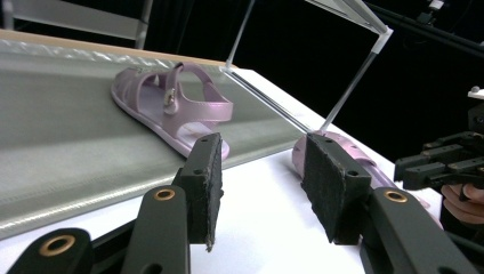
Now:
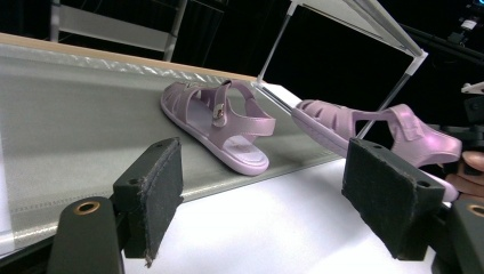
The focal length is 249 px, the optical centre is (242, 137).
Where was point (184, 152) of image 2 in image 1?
[135, 143]
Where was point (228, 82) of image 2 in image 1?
[180, 65]
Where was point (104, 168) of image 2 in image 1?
[32, 166]
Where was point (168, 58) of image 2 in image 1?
[140, 47]
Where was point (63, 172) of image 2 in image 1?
out of view
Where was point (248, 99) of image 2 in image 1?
[205, 84]
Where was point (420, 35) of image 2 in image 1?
[391, 16]
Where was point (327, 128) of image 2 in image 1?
moved
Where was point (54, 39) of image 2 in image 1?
[8, 27]
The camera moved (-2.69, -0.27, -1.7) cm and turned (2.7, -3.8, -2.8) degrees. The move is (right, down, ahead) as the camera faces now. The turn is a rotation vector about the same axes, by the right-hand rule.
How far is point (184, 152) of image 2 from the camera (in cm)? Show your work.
In image 1: (135, 143)
Lens distortion: small
With the camera's turn undone = (135, 143) rotated by (-2.7, 3.8, 2.8) degrees = (153, 150)
Parallax in x = 153 - 184 = -31 px
Pixels from centre = 153 - 242 = -89 px
Depth = (focal length * move right - pixels from centre * move ahead) / parallax = (249 * (-2.69) - (-89) * (-1.7)) / (-31) = (-669.81 - 151.3) / (-31) = -821.11 / (-31) = 26.5 cm
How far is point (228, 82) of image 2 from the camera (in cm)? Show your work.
In image 1: (180, 65)
Lens distortion: small
With the camera's turn undone = (180, 65) rotated by (-2.7, 3.8, 2.8) degrees = (201, 76)
Parallax in x = 201 - 228 = -27 px
Pixels from centre = 201 - 242 = -41 px
Depth = (focal length * move right - pixels from centre * move ahead) / parallax = (249 * (-2.69) - (-41) * (-1.7)) / (-27) = (-669.81 - 69.7) / (-27) = -739.51 / (-27) = 27.4 cm
